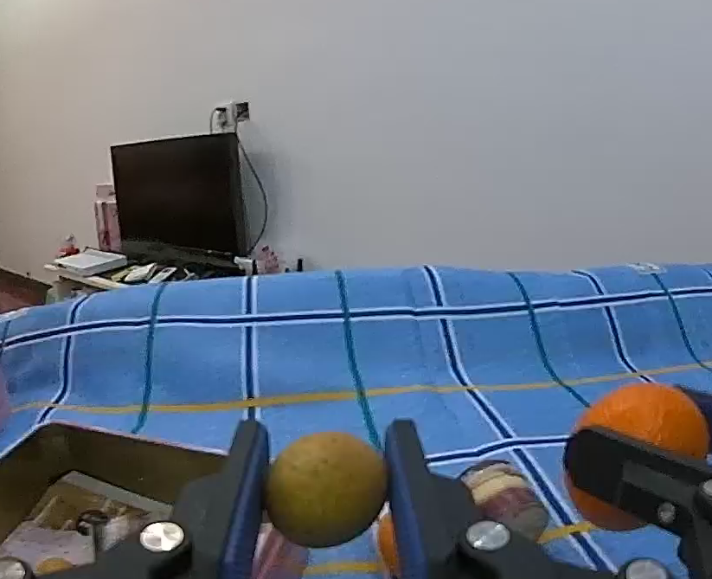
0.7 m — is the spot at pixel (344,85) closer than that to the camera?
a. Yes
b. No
b

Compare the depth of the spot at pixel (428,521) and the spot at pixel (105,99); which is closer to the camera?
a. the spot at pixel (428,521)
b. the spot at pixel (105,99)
a

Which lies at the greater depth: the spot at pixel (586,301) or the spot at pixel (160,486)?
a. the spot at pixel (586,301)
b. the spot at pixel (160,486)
a

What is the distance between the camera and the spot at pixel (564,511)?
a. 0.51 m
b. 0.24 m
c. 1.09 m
b

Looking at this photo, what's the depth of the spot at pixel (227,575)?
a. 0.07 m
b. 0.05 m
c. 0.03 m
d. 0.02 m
a

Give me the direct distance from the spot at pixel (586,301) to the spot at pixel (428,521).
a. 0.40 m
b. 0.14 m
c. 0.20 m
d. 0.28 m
a

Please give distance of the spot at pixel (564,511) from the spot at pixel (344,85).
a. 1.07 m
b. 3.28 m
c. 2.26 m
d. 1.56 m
d

